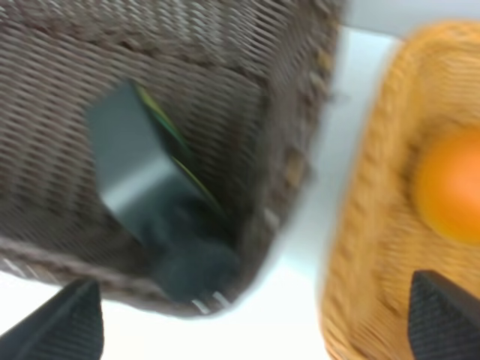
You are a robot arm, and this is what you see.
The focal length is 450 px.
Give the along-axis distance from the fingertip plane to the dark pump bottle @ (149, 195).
9.7 cm.

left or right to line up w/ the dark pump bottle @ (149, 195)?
Looks like left.

